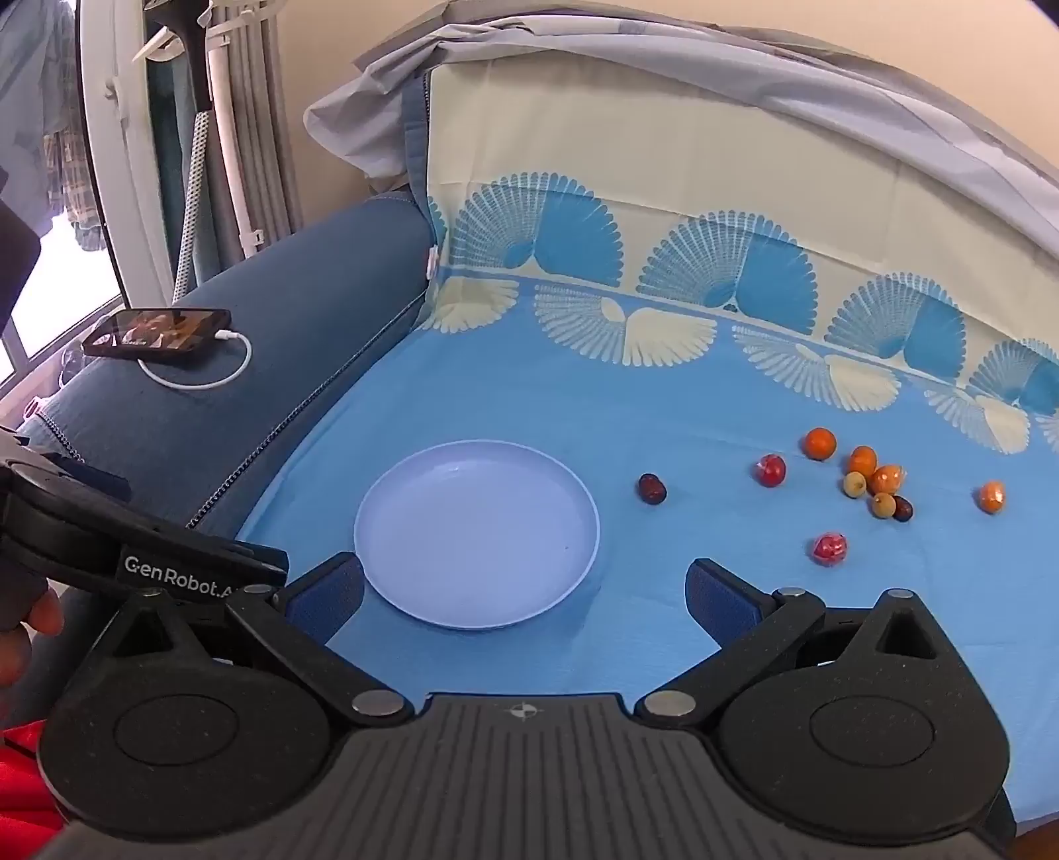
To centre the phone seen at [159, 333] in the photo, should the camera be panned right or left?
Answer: left
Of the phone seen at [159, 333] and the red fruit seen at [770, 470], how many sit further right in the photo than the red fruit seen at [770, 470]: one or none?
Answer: none
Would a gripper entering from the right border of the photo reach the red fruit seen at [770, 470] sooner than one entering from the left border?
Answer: yes
